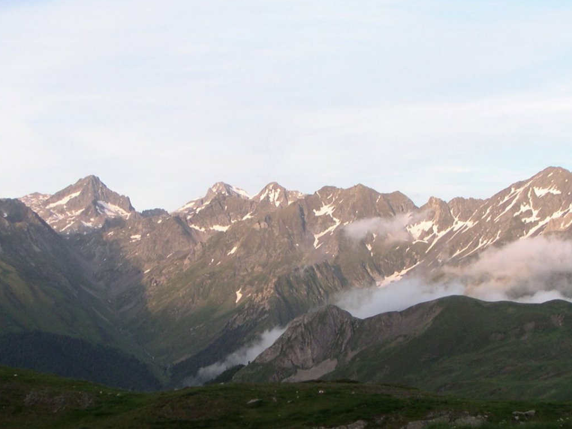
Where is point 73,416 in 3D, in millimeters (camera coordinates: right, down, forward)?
(-18543, 17652, 58231)

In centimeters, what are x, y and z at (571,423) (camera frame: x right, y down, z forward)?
(1652, 1213, 3810)

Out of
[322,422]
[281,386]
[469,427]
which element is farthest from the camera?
[281,386]

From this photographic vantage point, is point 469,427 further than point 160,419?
No

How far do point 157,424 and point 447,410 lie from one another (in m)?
23.8

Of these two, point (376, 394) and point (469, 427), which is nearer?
point (469, 427)

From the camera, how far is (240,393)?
66127 millimetres

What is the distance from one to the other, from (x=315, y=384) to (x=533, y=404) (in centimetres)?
2532

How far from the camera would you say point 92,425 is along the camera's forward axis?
55001 millimetres

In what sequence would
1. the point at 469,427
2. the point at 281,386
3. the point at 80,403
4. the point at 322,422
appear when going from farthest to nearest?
the point at 281,386 → the point at 80,403 → the point at 322,422 → the point at 469,427

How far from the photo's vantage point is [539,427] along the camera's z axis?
39.0 metres

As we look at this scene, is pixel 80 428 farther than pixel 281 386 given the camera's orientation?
No

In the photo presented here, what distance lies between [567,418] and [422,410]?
15.0m

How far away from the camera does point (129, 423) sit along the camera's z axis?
54.7 m

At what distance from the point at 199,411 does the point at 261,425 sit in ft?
25.6

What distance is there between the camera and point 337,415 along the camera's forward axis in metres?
53.8

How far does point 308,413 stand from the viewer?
55640 mm

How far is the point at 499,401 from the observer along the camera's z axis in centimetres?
6438

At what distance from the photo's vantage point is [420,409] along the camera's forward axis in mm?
54746

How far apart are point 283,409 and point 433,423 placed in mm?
17790

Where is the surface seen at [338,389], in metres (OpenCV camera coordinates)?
(5.46, 18.34, 69.48)

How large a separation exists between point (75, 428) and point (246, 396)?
17467 mm

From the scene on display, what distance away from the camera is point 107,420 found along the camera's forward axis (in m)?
56.3
